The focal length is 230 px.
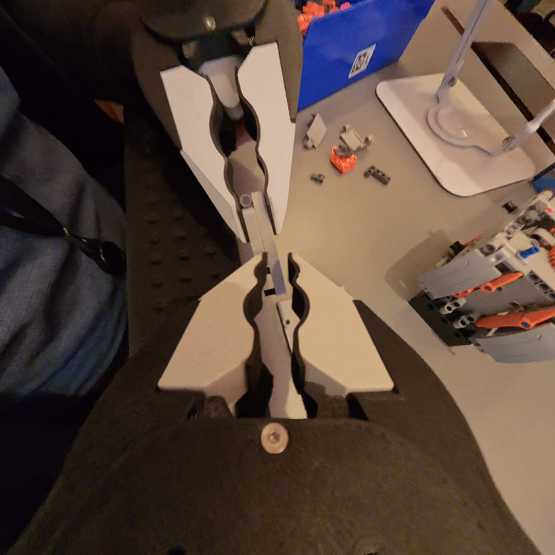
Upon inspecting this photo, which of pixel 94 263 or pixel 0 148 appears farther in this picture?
pixel 94 263

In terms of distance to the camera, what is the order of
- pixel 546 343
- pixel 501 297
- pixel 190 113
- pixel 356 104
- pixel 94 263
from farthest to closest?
pixel 356 104 > pixel 94 263 > pixel 501 297 > pixel 546 343 > pixel 190 113

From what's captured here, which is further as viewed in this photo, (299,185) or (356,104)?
(356,104)

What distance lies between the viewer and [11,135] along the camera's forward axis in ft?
0.57

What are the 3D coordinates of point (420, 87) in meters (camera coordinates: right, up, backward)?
(0.227, 0.303, -0.371)

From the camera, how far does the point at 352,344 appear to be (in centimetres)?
7.6

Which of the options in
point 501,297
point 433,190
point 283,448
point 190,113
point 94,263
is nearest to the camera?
point 283,448

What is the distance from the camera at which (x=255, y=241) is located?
0.501 ft

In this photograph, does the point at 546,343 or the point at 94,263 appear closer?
the point at 546,343

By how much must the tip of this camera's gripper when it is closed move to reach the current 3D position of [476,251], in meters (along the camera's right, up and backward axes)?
(0.141, 0.004, -0.013)

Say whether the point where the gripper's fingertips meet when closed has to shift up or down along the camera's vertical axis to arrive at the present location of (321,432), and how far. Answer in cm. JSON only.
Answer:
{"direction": "down", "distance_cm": 4.8}

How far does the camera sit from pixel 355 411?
61mm

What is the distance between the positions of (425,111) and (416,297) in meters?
0.31

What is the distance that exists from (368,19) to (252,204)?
0.997ft

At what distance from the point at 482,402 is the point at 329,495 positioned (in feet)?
0.86

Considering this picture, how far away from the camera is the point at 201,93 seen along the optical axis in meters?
0.13

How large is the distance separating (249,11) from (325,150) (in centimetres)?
20.2

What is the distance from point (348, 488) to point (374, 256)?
24.2 centimetres

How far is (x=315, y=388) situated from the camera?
2.80 inches

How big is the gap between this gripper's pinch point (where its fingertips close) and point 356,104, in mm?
329

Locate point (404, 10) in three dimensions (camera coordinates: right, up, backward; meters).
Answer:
(0.165, 0.346, -0.302)

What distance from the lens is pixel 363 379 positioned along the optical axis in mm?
65

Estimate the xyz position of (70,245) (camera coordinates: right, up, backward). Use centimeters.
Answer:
(-17.1, 2.6, -19.2)

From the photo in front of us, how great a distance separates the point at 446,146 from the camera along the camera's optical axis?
0.33m

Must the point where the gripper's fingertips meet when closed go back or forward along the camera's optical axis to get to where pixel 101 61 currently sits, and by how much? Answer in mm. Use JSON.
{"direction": "forward", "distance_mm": 74}

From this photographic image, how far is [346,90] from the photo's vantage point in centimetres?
35.2

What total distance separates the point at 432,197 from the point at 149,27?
1.046 ft
